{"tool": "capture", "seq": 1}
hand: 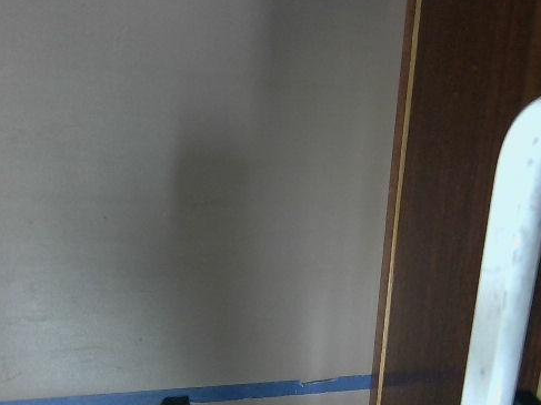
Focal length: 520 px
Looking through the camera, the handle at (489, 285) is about five inches away.
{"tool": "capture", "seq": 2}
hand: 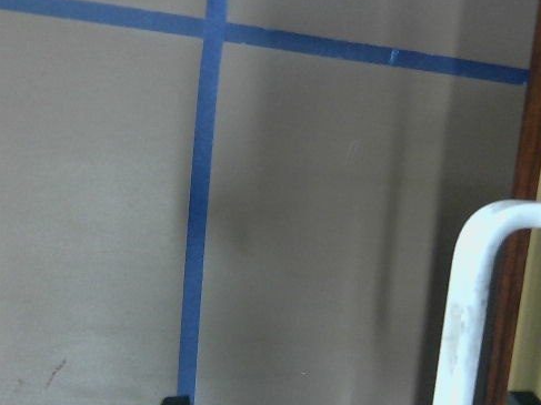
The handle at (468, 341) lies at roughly six inches from the camera.
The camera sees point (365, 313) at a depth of twelve inches.
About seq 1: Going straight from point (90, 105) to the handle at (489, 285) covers eight inches.
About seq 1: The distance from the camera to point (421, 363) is ten inches.
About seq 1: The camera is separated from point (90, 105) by ten inches.
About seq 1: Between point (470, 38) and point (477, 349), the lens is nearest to point (477, 349).
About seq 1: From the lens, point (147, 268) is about ten inches away.
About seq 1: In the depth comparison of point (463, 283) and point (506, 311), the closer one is point (506, 311).
